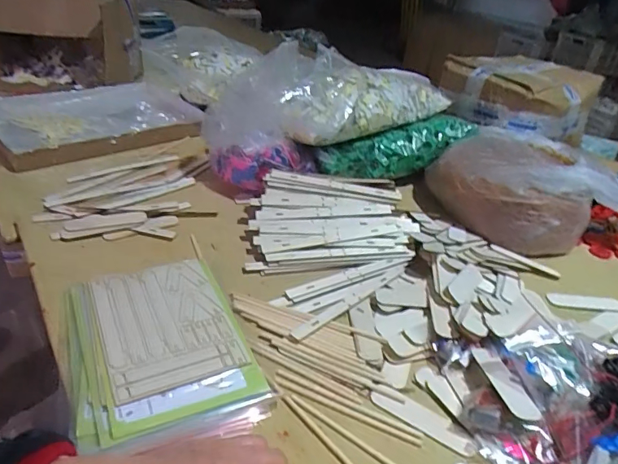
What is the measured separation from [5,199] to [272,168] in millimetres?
412

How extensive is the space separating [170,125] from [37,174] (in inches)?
11.03

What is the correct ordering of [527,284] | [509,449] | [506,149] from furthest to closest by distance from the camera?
[506,149]
[527,284]
[509,449]

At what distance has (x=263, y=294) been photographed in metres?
0.557

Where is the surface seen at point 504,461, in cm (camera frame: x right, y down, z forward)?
(17.2, 20.1, 40.1)

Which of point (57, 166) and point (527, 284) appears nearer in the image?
point (527, 284)

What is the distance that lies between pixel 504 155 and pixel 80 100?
91.1 cm

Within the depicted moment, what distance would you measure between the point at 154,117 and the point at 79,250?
510mm

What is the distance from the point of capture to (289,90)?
76.5 cm

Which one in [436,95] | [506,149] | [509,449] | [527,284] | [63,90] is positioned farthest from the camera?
[63,90]

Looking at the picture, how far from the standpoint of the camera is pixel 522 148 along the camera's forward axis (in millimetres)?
768

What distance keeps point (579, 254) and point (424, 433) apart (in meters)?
0.478

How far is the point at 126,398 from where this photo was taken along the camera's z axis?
40.2 centimetres

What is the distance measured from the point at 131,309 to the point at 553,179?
2.028 ft

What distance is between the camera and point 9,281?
1.333m

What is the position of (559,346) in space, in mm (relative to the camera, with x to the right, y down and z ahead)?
(246, 112, 448)

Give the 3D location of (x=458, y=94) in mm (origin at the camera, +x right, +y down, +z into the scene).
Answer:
(323, -298, 986)

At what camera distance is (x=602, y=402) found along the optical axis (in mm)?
394

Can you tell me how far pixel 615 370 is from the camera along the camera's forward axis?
0.430 m

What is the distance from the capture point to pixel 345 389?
452 millimetres

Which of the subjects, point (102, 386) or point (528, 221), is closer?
point (102, 386)

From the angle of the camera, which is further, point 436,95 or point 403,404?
point 436,95

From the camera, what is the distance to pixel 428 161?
0.826 metres
